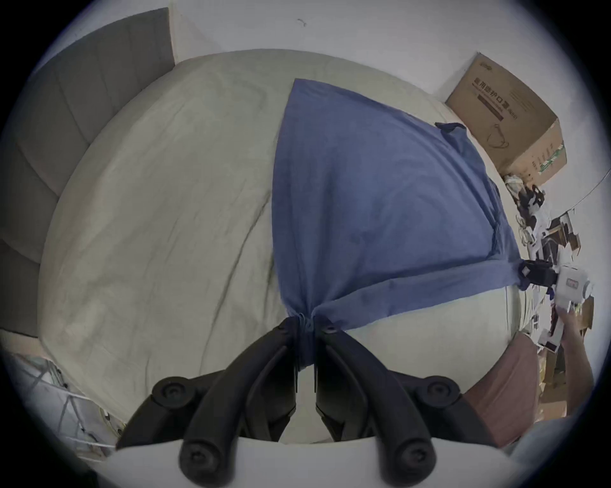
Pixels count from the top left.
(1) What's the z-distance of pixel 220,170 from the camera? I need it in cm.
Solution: ~19.3cm
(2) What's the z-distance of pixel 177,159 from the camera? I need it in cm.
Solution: ~19.1cm
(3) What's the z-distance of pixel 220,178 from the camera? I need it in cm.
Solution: ~18.8cm
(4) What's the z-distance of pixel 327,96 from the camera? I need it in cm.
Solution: ~29.9cm
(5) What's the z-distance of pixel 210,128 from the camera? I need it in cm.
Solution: ~21.8cm
